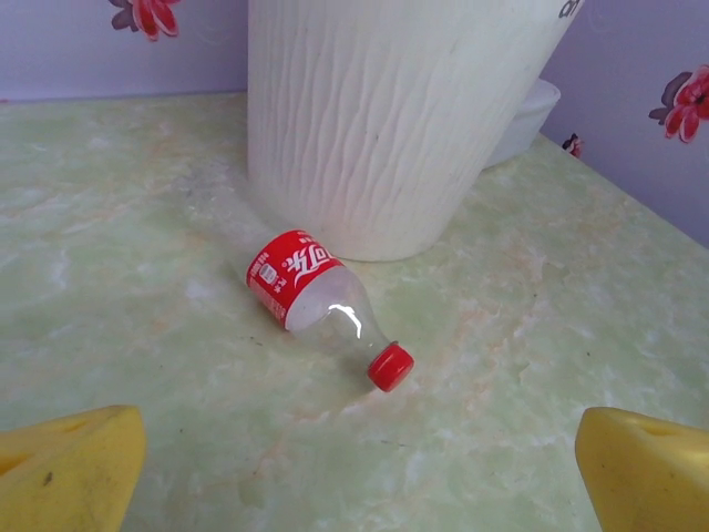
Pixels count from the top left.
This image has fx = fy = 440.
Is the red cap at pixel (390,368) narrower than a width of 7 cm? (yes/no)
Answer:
Yes.
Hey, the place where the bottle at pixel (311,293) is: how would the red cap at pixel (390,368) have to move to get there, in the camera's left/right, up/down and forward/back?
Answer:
5.2 cm left, 4.7 cm up, 1.6 cm forward.
